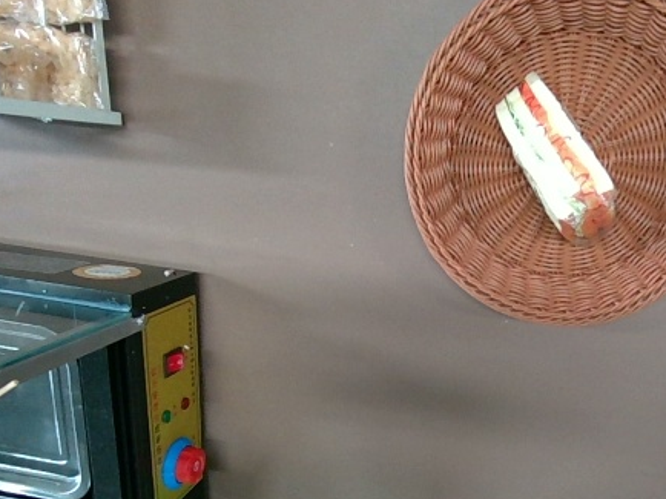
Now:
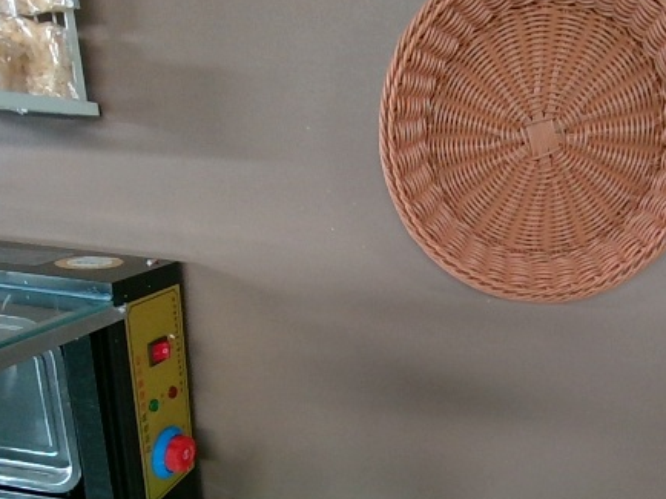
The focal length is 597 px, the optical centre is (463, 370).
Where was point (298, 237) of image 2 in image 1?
[317, 252]
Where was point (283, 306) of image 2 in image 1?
[299, 320]
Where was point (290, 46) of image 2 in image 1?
[317, 63]
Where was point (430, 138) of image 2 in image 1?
[454, 159]
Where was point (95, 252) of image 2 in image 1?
[112, 260]
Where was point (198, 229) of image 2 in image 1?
[217, 241]
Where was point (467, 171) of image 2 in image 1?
[490, 192]
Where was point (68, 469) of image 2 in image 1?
[77, 477]
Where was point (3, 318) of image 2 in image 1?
[22, 326]
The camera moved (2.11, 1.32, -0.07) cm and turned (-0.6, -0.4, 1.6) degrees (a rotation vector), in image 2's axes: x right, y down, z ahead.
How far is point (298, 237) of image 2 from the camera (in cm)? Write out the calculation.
Match in image 1: (317, 252)
Lens distortion: small
With the camera's turn undone = (317, 252) rotated by (0.6, 0.4, -1.6) degrees = (318, 250)
Parallax in x = 318 - 298 = 20 px
Pixels from centre = 318 - 463 = -145 px
Depth = (focal length × move right - pixels from centre × move ahead) / parallax = (597 × 2.11 - (-145) × (-0.07)) / 20 = (1259.67 - 10.15) / 20 = 1249.52 / 20 = 62.5 cm
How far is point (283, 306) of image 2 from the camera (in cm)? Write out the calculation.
Match in image 1: (299, 320)
Lens distortion: small
With the camera's turn undone = (299, 320) rotated by (0.6, 0.4, -1.6) degrees = (302, 318)
Parallax in x = 302 - 283 = 19 px
Pixels from centre = 302 - 463 = -161 px
Depth = (focal length × move right - pixels from centre × move ahead) / parallax = (597 × 2.11 - (-161) × (-0.07)) / 19 = (1259.67 - 11.27) / 19 = 1248.4 / 19 = 65.7 cm
